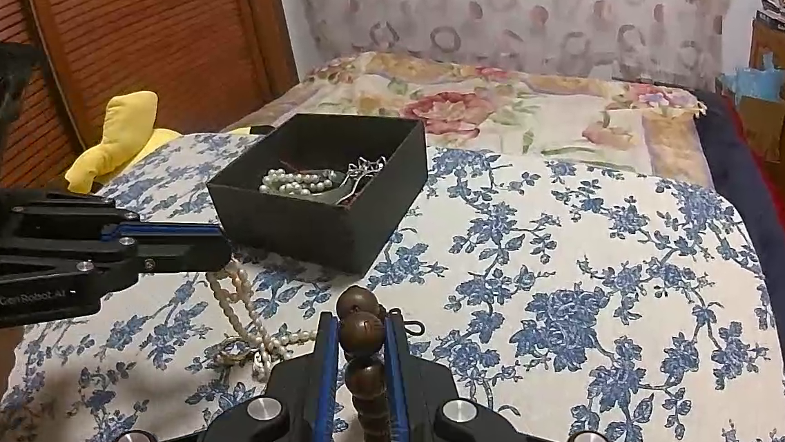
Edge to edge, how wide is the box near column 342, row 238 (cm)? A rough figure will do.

15 cm

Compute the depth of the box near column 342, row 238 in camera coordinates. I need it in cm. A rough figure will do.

27 cm

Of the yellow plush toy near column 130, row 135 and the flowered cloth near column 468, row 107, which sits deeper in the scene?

The flowered cloth

